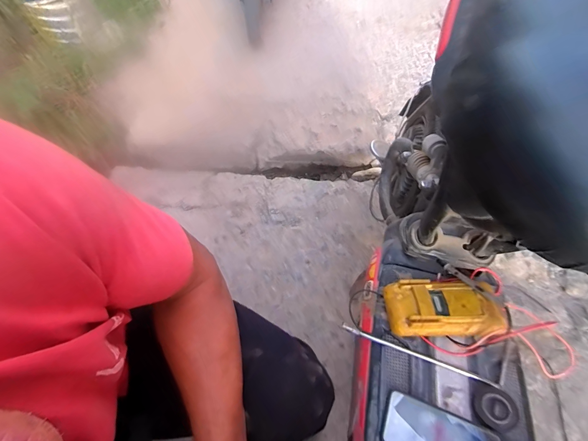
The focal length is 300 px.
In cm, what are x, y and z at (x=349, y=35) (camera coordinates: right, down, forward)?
(32.0, -106.1, 169.5)

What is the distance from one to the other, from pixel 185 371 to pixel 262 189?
860 mm

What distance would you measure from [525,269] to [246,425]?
108.8cm

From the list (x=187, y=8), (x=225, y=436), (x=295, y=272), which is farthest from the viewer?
(x=187, y=8)

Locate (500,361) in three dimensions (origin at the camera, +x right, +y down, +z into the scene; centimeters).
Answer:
(35.1, 24.0, 50.2)

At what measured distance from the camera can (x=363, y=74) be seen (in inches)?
59.20

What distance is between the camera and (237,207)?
1.075 m

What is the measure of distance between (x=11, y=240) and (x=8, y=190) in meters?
0.025

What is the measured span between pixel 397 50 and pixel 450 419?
1760 millimetres

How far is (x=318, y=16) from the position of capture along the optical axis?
5.755 ft

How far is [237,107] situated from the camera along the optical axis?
1331 millimetres

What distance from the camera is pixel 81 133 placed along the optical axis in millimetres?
1116

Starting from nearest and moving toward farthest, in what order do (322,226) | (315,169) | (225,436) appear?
(225,436)
(322,226)
(315,169)

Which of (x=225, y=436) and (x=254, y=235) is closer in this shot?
(x=225, y=436)

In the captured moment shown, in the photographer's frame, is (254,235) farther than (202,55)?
No

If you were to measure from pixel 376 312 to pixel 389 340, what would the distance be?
0.054m

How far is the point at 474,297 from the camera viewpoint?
0.507 m

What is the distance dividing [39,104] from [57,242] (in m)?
1.226

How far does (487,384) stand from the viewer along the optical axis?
47.5 cm

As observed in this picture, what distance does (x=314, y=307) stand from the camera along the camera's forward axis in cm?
90.8

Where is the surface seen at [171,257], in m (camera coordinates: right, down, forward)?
(-0.111, 0.034, 0.268)

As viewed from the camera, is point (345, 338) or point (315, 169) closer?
point (345, 338)

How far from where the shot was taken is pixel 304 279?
95.0 centimetres
